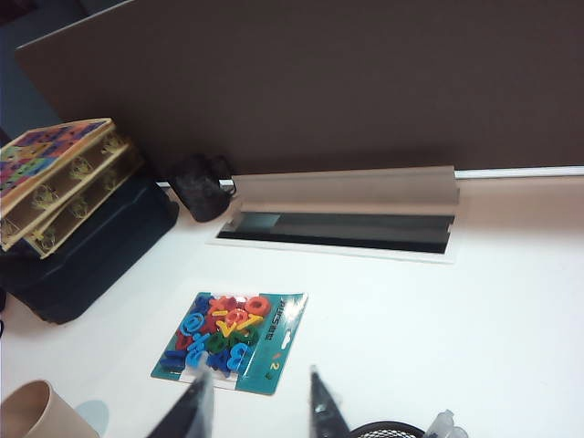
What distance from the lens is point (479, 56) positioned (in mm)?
441

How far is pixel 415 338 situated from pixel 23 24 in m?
3.307

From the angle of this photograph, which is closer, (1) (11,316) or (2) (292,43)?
(2) (292,43)

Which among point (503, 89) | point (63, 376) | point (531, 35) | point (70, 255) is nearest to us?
point (531, 35)

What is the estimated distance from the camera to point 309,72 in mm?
537

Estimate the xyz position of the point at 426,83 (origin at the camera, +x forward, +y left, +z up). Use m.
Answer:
(0.485, -0.151, 0.156)

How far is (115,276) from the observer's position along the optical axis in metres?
0.696

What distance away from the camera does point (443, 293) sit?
0.449 meters

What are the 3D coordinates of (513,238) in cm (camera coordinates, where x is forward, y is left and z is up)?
(47.1, -24.4, -2.4)

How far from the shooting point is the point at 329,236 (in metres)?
0.589

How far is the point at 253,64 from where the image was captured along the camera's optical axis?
56.2 cm

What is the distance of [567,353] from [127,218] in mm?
630

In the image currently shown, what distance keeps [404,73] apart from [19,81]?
10.268 feet

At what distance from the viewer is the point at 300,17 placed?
488 millimetres

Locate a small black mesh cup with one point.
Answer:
[387, 431]

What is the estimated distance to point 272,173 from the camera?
0.705m

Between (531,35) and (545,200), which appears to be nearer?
(531,35)

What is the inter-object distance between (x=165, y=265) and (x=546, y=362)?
1.783 feet
